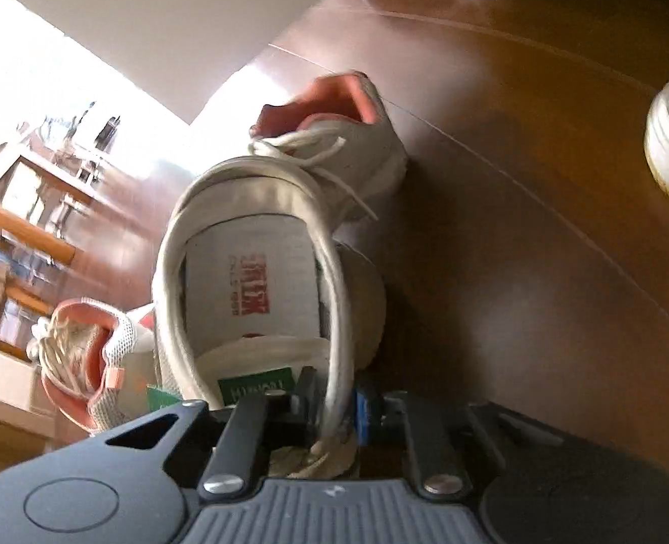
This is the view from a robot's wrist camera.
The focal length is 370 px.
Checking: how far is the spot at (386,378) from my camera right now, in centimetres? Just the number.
21.4

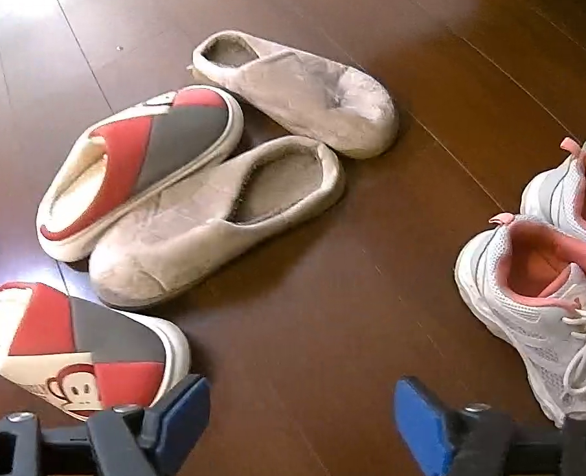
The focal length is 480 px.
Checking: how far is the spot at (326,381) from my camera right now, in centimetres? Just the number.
41.6

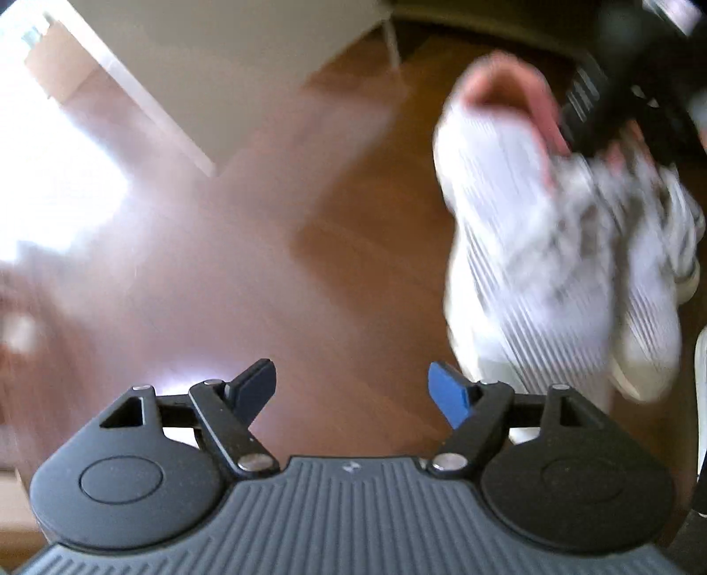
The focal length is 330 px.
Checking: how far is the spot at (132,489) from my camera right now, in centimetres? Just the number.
4.4

